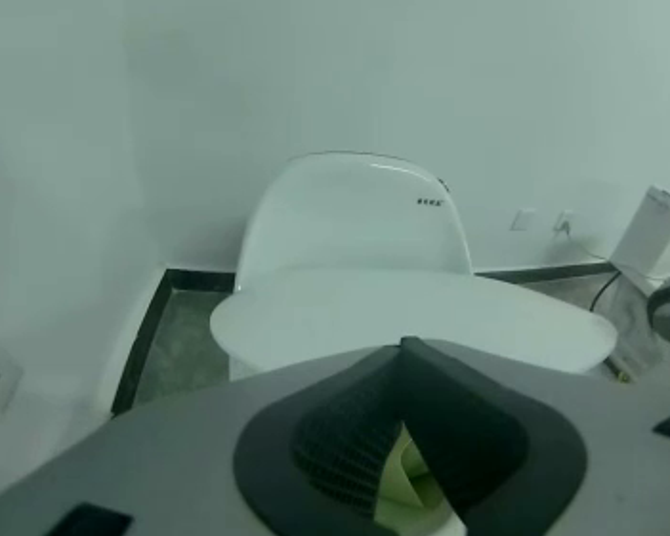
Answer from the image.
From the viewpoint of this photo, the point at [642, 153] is 679 millimeters away.
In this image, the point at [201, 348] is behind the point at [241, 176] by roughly 118 millimeters.
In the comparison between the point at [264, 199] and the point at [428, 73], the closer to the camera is the point at [264, 199].
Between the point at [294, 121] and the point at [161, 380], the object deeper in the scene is the point at [161, 380].
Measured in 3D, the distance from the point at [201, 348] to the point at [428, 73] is 947 millimeters.
